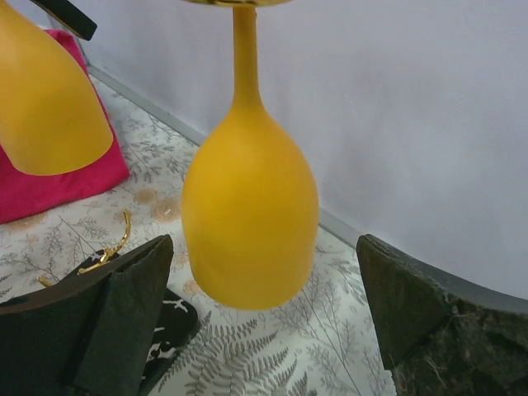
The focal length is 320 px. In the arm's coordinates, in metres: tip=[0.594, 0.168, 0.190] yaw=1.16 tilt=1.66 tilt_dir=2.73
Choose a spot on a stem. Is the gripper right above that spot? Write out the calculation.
Stem: pixel (244, 16)
Going straight down, the gripper lands at: (265, 242)
Gap right in the picture ≈ -0.009 m
Gap up in the picture ≈ 0.031 m
Picture right, in the arm's axes = (cos(yaw), sin(yaw)) = (cos(1.16), sin(1.16)) = (0.399, 0.917)
Picture up, in the arm's axes = (-sin(yaw), cos(yaw)) = (-0.917, 0.399)
Move = gap right · picture right + gap up · picture up = -0.009 · (0.399, 0.917) + 0.031 · (-0.917, 0.399) = (-0.032, 0.004) m
Goal = tip + move = (0.594, 0.168) + (-0.032, 0.004) = (0.562, 0.172) m
Distance to move = √((-0.032)² + 0.004²) = 0.032 m
Lined up (within 0.02 m)? 0.032 ≥ 0.02, so no
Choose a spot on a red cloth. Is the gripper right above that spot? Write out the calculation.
Red cloth: pixel (26, 195)
Going straight down, the gripper lands at: (265, 242)
Gap right in the picture ≈ -0.292 m
Gap up in the picture ≈ 0.190 m
Picture right, in the arm's axes = (cos(yaw), sin(yaw)) = (cos(1.16), sin(1.16)) = (0.399, 0.917)
Picture up, in the arm's axes = (-sin(yaw), cos(yaw)) = (-0.917, 0.399)
Move = gap right · picture right + gap up · picture up = -0.292 · (0.399, 0.917) + 0.190 · (-0.917, 0.399) = (-0.291, -0.192) m
Goal = tip + move = (0.594, 0.168) + (-0.291, -0.192) = (0.303, -0.024) m
Distance to move = √((-0.291)² + (-0.192)²) = 0.349 m
Lined up (within 0.02 m)? 0.349 ≥ 0.02, so no
